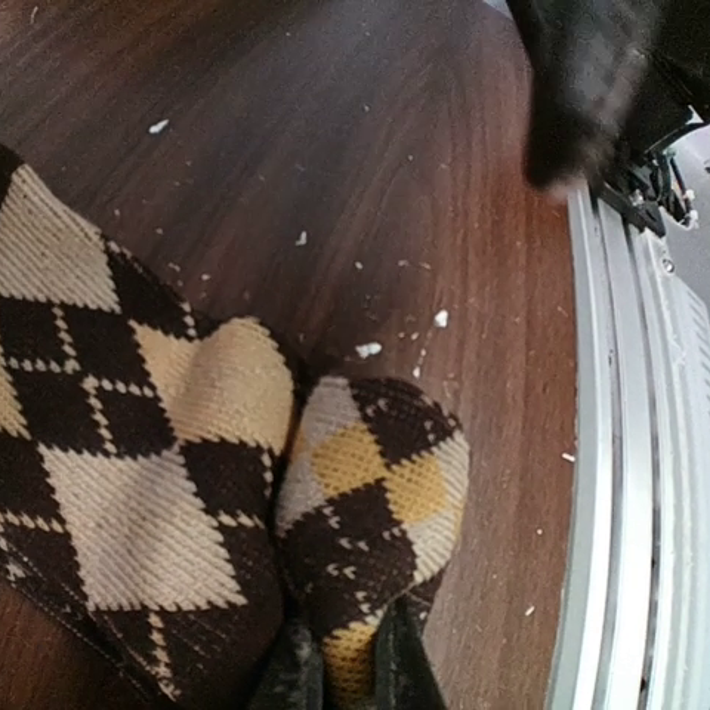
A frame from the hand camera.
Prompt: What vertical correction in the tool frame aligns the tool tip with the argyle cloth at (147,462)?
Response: up by 33 millimeters

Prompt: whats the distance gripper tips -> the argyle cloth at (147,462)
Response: 52 millimeters

